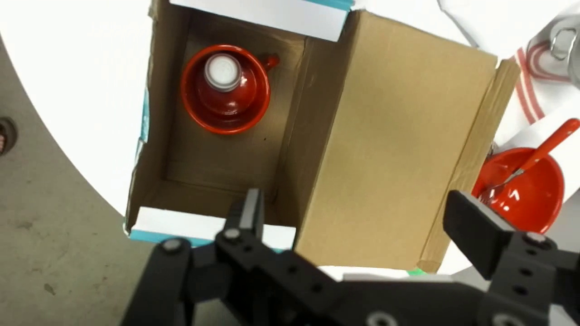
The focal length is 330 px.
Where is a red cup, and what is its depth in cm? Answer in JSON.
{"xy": [254, 102], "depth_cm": 38.2}
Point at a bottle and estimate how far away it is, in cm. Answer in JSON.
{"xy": [222, 72], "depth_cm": 35.2}
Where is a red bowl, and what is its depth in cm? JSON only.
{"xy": [539, 213], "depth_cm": 49.9}
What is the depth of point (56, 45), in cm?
37.8
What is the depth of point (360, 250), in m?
0.312
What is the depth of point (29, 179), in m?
1.102
